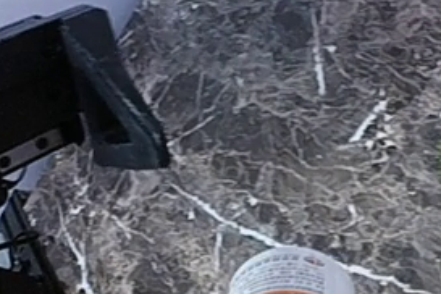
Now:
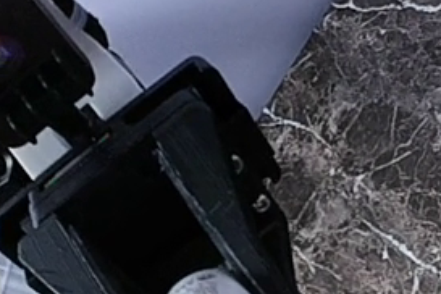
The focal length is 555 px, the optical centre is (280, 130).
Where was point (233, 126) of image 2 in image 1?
moved
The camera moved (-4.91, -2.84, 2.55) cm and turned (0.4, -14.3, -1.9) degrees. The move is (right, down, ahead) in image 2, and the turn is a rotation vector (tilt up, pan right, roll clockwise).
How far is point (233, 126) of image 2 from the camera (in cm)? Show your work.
Match in image 1: it moved, so can't triangulate
Depth ≈ 19.6 cm
